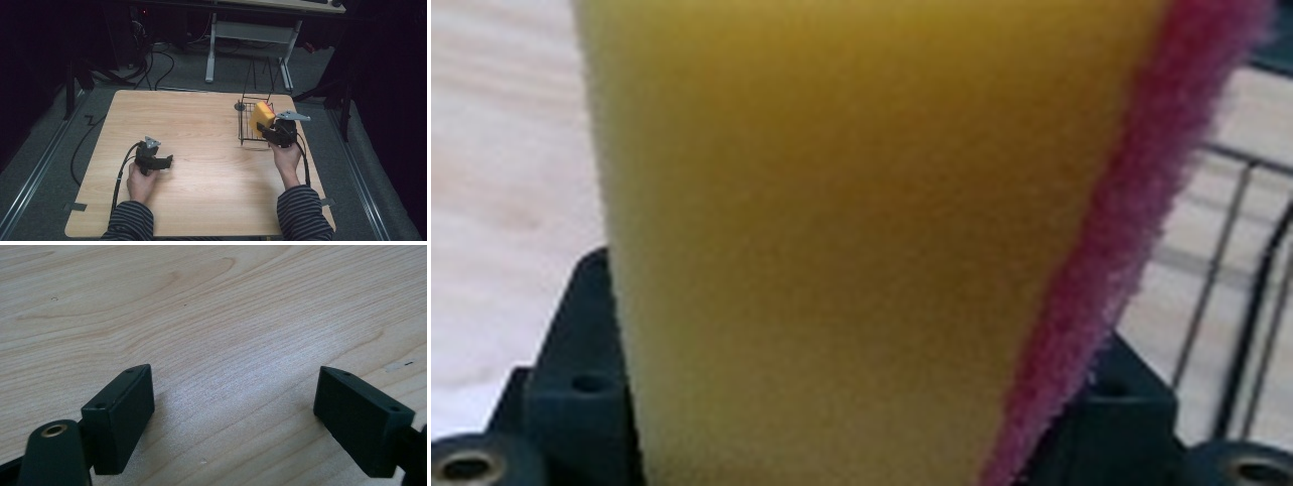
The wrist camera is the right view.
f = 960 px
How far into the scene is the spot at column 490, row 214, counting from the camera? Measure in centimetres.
About 31.1 centimeters.
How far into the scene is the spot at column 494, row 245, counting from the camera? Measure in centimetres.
About 30.1 centimeters.
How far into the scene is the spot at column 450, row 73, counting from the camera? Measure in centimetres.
About 36.3 centimeters.
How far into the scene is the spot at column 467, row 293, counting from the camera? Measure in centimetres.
About 28.6 centimeters.
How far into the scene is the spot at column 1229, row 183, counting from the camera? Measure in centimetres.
About 33.9 centimeters.
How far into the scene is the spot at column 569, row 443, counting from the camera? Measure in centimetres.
About 7.2 centimeters.
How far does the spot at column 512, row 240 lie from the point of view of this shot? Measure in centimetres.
About 30.3 centimeters.
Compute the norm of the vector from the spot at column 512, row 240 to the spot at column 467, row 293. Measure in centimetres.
About 2.5 centimeters.
